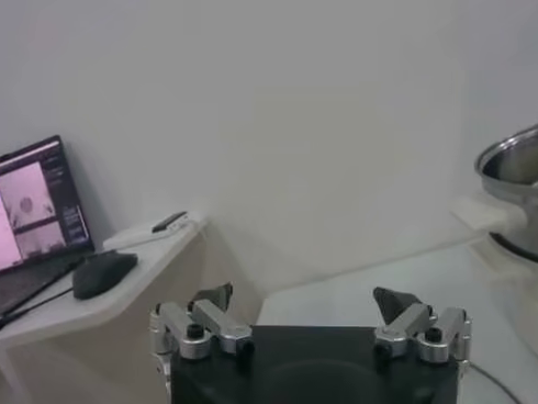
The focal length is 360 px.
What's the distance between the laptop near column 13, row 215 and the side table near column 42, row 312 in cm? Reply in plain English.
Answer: ~39.5 cm
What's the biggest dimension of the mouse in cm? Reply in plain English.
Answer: around 9.2 cm
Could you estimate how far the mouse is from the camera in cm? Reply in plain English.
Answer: I'd say 49.1 cm.
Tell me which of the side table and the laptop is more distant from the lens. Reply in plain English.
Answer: The laptop, I'd say.
